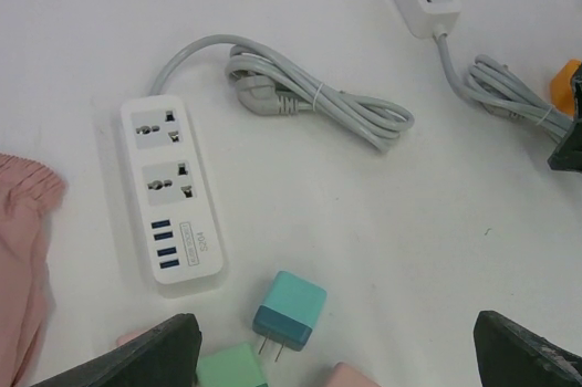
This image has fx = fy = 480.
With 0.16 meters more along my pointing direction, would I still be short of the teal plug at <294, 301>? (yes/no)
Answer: no
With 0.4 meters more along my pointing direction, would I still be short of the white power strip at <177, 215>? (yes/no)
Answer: no
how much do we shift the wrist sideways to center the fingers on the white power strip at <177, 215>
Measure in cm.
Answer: 11.6 left
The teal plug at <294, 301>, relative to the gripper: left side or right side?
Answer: left
